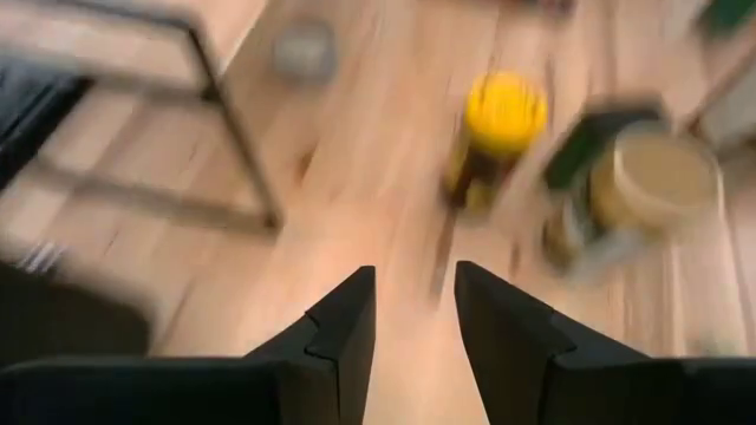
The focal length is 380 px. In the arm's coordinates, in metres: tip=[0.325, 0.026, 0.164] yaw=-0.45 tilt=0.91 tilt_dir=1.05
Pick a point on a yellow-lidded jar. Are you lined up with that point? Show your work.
Yellow-lidded jar: pixel (502, 132)
Going straight down, the gripper lands at: (377, 381)
Gap right in the image ~ 0.063 m
Gap up in the image ~ 0.114 m
Image right, in the arm's axes = (cos(yaw), sin(yaw)) = (cos(-0.45), sin(-0.45)) = (0.900, -0.435)
Image up, in the arm's axes = (-sin(yaw), cos(yaw)) = (0.435, 0.900)
Move = gap right * image right + gap up * image up = 0.063 * (0.900, -0.435) + 0.114 * (0.435, 0.900) = (0.106, 0.075) m
Goal = tip + move = (0.325, 0.026) + (0.106, 0.075) = (0.431, 0.101) m
Distance to move = sqrt(0.106**2 + 0.075**2) = 0.130 m
Lined up (within 0.02 m)? 0.130 >= 0.02, so no
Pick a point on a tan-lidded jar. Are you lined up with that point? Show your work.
Tan-lidded jar: pixel (644, 190)
Going straight down, the gripper lands at: (377, 381)
Gap right in the image ~ 0.132 m
Gap up in the image ~ 0.075 m
Image right, in the arm's axes = (cos(yaw), sin(yaw)) = (cos(-0.45), sin(-0.45)) = (0.900, -0.435)
Image up, in the arm's axes = (-sin(yaw), cos(yaw)) = (0.435, 0.900)
Move = gap right * image right + gap up * image up = 0.132 * (0.900, -0.435) + 0.075 * (0.435, 0.900) = (0.151, 0.010) m
Goal = tip + move = (0.325, 0.026) + (0.151, 0.010) = (0.476, 0.036) m
Distance to move = sqrt(0.151**2 + 0.010**2) = 0.151 m
Lined up (within 0.02 m)? 0.151 >= 0.02, so no
